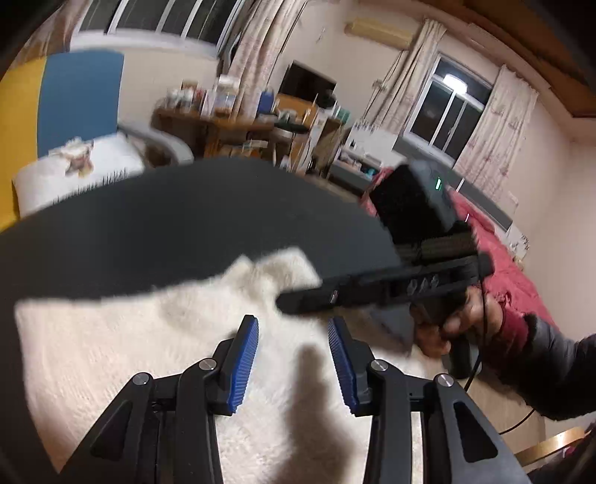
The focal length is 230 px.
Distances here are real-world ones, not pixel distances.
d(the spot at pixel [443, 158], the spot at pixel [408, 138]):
50 cm
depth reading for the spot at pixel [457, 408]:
5 cm
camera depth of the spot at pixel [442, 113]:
193 cm
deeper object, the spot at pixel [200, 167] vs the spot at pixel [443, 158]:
the spot at pixel [443, 158]
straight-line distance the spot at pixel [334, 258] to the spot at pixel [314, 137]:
209 cm
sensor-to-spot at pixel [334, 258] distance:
33 cm
